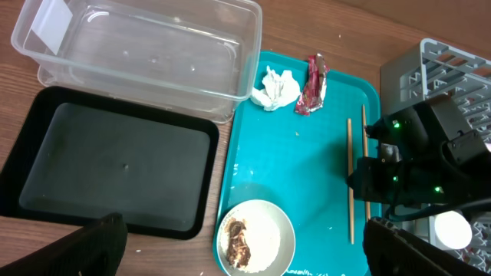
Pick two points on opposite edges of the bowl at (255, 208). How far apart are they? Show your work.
Actual size ≈ 12.3 cm
Opposite edges: (217, 237), (294, 237)
Size in the image = 294 − 217 = 77 px
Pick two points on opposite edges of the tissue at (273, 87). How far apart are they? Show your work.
Actual size ≈ 7.1 cm
Opposite edges: (262, 80), (293, 100)
Size in the image = √((293 − 262)² + (100 − 80)²) = 37 px
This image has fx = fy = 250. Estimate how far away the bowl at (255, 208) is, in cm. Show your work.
Depth = focal length × actual size ÷ size in the image = 250 × 12.3 ÷ 77 = 39.9 cm
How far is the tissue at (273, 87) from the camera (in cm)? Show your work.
Depth = focal length × actual size ÷ size in the image = 250 × 7.1 ÷ 37 = 48.0 cm
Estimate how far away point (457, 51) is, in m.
0.515
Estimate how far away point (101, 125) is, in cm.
39.9
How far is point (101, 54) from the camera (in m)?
0.430
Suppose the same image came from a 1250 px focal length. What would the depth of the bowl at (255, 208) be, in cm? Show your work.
Depth = focal length × actual size ÷ size in the image = 1250 × 12.3 ÷ 77 = 199.7 cm
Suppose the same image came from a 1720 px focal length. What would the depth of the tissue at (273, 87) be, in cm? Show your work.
Depth = focal length × actual size ÷ size in the image = 1720 × 7.1 ÷ 37 = 330.1 cm
